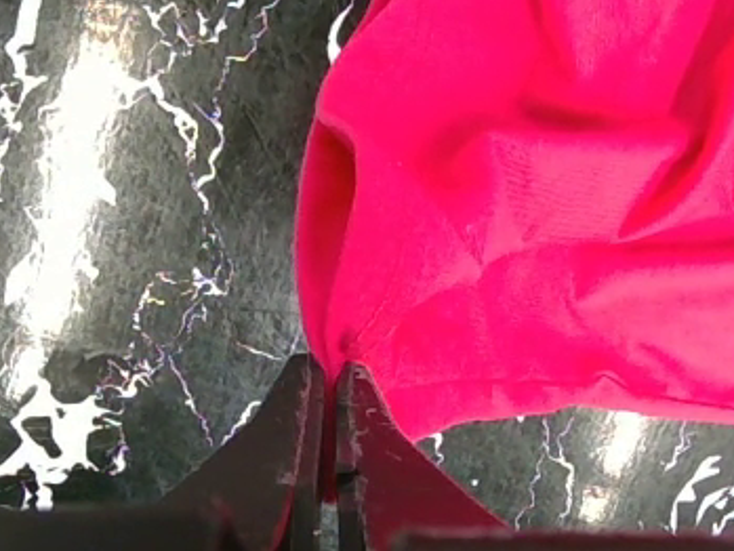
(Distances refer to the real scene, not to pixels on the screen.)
**Question:** Report the point-to-point distance between the spot at <95, 451> and the spot at <526, 345>.
**Answer:** Straight line: 15.0cm.

**Question:** Quick one: depth of the spot at <43, 301>?
**Answer:** Estimated at 26.3cm.

**Question:** Does the gap between the lens and the spot at <577, 381> exceed 60cm? (Y/N)
**Answer:** N.

**Question:** What's the camera's distance to the spot at <95, 451>?
**Answer:** It's about 28.0cm away.

**Question:** From this vantage point, how far off is the spot at <671, 120>?
**Answer:** 25.0cm, roughly.

**Question:** Work out how far the spot at <99, 425> is from the camera's viewpoint.
**Answer:** Maybe 27.7cm.

